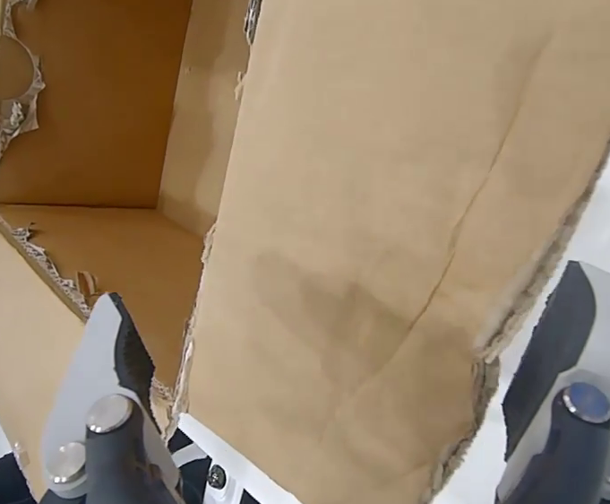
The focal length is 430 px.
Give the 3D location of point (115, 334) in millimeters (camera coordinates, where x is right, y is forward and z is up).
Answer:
(-43, 104, -20)

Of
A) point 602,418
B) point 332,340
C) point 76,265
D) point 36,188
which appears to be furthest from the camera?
point 36,188

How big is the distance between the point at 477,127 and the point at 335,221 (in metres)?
0.054

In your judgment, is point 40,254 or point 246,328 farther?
point 40,254

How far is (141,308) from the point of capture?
0.280 m

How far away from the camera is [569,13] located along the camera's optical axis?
0.296 ft

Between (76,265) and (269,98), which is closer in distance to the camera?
(269,98)

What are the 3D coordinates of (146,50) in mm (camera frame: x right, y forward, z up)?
(-150, 419, 186)

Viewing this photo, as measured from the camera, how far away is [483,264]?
0.111m

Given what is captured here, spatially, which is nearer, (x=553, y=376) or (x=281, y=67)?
(x=553, y=376)

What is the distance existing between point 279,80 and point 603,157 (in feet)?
0.346

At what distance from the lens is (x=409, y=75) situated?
0.119m

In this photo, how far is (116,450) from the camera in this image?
0.250ft

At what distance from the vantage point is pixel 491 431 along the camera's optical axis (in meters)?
0.265

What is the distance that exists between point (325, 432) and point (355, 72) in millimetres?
123

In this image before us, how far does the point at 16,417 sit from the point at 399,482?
27.7cm

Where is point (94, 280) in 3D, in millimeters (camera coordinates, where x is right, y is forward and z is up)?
(-132, 287, -20)

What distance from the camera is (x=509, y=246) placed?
106 millimetres

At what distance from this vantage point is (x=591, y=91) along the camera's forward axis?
8.9 centimetres

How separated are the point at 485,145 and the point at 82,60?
1.283 feet

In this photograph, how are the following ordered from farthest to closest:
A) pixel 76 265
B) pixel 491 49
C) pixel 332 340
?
1. pixel 76 265
2. pixel 332 340
3. pixel 491 49

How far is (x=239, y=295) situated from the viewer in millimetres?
175

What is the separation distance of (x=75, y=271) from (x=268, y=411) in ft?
0.629
